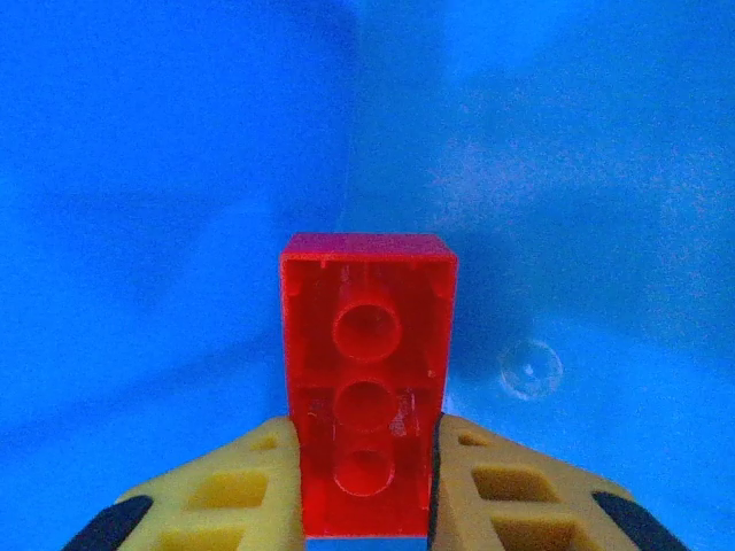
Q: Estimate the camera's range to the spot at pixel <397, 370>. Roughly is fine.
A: 0.09 meters
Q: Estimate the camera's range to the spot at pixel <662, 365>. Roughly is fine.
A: 0.11 meters
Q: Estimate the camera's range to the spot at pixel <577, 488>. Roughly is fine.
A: 0.06 meters
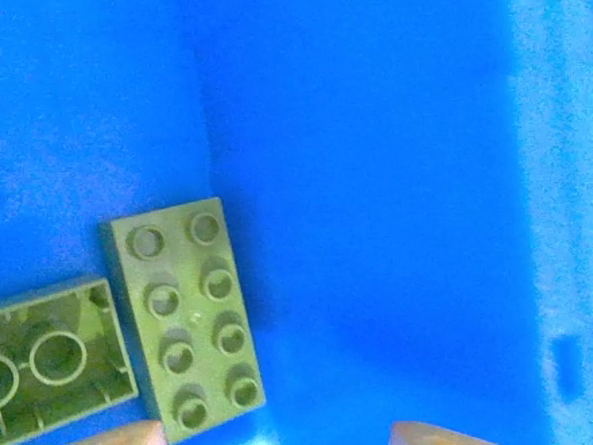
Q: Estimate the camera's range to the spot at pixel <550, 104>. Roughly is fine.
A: 0.08 meters
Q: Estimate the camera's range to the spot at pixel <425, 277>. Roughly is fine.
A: 0.10 meters
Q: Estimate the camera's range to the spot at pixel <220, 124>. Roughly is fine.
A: 0.16 meters
